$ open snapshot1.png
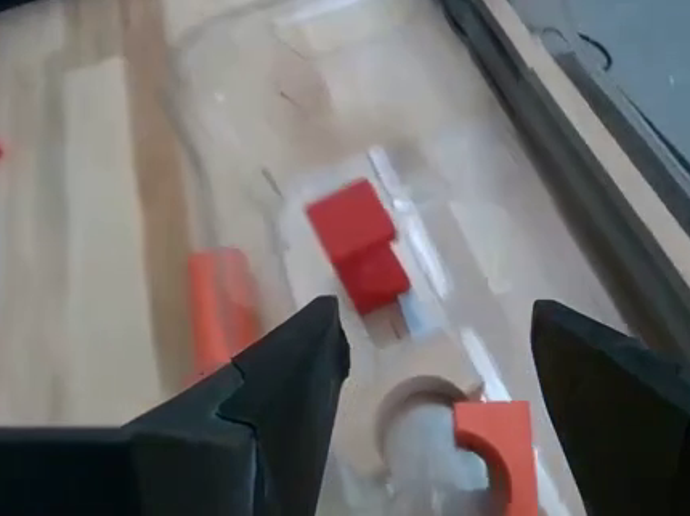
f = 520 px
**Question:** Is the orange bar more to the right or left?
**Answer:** left

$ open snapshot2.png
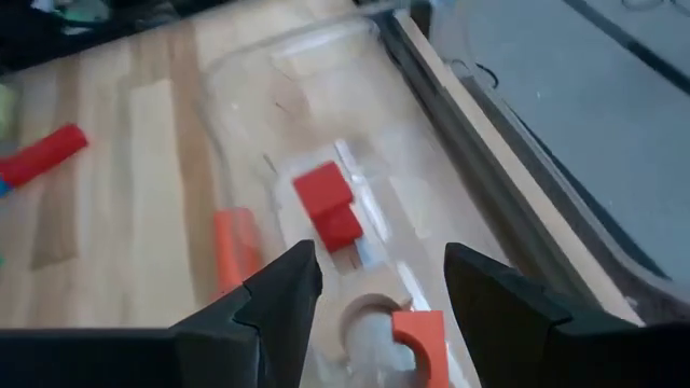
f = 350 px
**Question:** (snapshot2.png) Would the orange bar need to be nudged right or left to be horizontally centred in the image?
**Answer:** right

